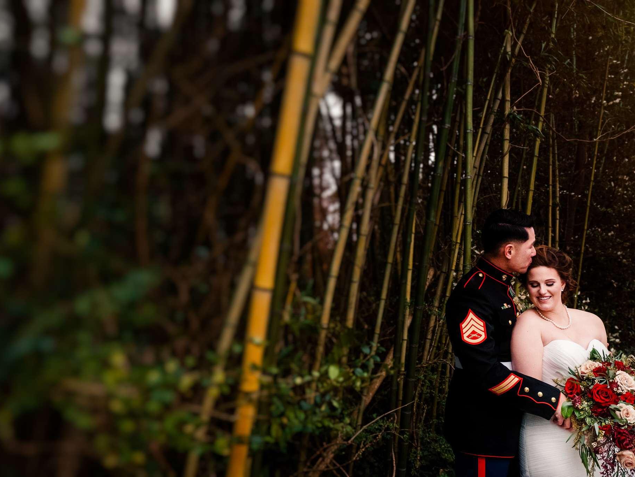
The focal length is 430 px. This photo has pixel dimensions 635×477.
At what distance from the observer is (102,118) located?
75cm

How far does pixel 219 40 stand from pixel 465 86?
1370mm

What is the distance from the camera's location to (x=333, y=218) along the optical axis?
4.45 feet

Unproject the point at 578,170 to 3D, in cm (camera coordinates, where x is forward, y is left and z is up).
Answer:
(384, -236, 61)

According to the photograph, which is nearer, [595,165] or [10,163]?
[10,163]

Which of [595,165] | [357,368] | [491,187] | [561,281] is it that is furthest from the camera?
[595,165]

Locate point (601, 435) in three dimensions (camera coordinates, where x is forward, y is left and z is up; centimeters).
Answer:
(152, -102, -71)

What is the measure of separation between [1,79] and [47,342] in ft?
1.33

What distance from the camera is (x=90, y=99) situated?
2.43 feet

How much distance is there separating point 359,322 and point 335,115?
0.88 m

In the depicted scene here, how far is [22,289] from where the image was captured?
658 mm

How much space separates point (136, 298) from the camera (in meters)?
0.72

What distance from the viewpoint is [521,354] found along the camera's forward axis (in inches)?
65.8

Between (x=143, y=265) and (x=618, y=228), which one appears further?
(x=618, y=228)

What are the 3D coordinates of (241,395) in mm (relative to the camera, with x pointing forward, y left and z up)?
(962, 167, -347)

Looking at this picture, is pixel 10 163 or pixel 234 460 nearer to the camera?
pixel 10 163

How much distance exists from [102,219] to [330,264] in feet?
2.30

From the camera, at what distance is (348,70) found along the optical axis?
4.27 feet

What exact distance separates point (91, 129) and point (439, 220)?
2128 mm

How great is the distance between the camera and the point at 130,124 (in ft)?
2.60

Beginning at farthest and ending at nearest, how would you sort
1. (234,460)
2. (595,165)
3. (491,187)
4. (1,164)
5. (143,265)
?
(595,165) > (491,187) > (234,460) > (143,265) > (1,164)

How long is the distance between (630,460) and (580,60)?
2.61 metres

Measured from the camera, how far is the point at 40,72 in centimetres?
70
